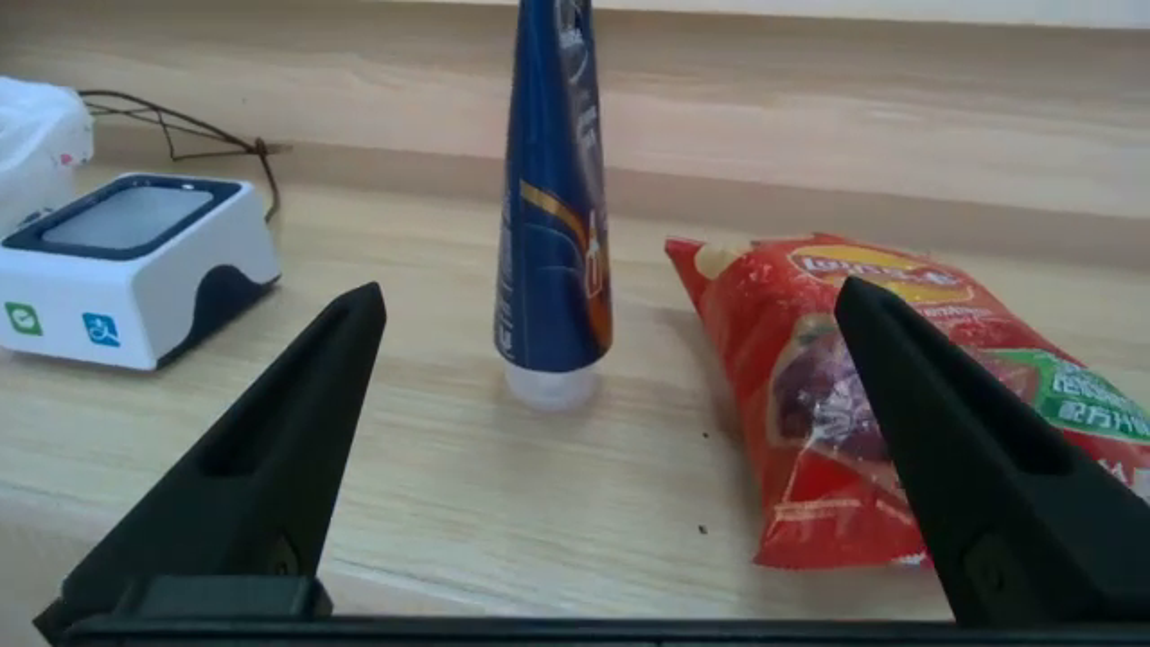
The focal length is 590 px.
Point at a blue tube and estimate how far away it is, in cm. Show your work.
Position in the image: (559, 198)
Endpoints: (502, 204), (604, 204)
Size in pixels = 604 − 502 = 102 px
Actual size ≈ 3.9 cm
Distance = focal length × actual size / size in pixels = 590 × 3.9 / 102 = 22.6 cm
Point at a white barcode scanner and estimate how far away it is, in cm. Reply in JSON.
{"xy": [126, 261], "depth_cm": 28.0}
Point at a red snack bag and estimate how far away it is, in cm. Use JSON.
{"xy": [811, 396], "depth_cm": 21.3}
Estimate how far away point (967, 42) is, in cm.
45.8
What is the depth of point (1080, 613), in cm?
6.3
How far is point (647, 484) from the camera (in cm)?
25.4
